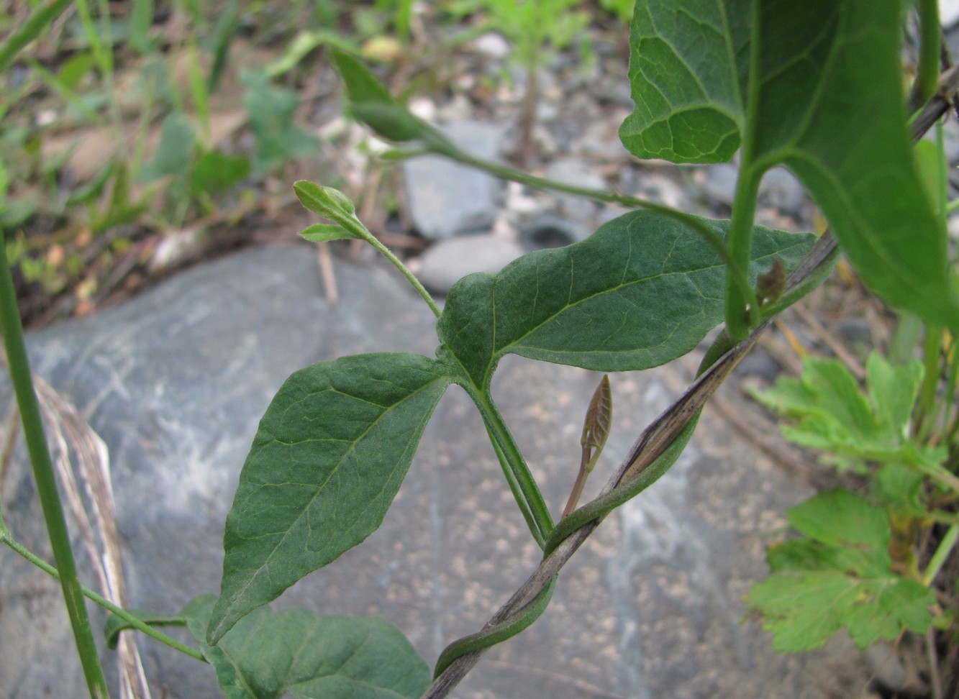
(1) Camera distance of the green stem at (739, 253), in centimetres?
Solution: 12.3
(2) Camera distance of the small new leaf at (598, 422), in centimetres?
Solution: 14.9
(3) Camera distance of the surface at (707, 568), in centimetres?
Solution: 26.4
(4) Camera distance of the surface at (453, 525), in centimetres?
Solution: 27.4
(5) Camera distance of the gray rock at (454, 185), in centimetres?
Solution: 43.1
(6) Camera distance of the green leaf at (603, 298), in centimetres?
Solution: 14.4
